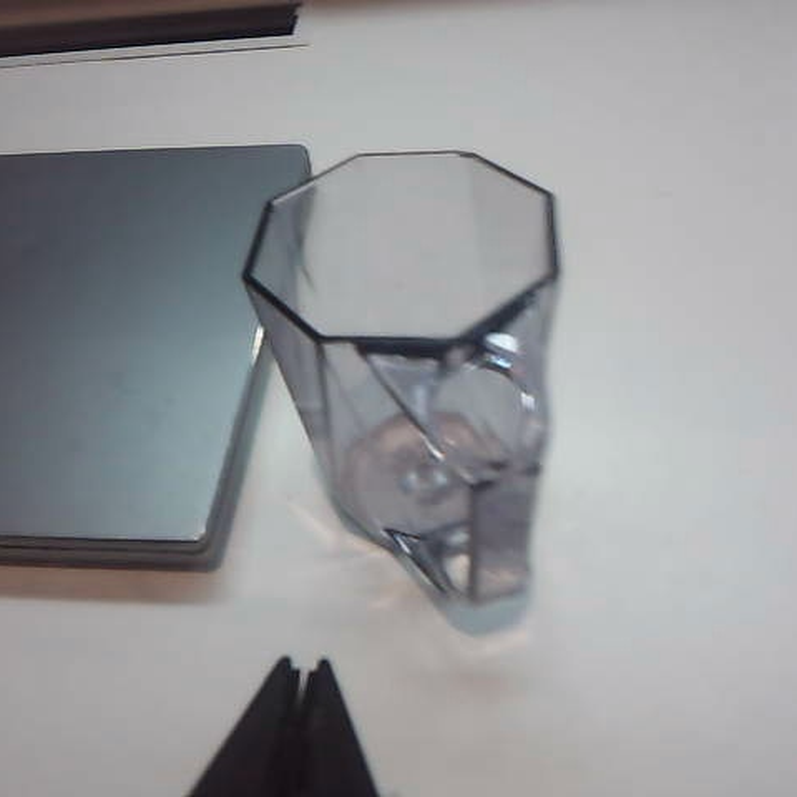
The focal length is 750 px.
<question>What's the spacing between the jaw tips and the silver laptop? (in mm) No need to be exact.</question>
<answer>223</answer>
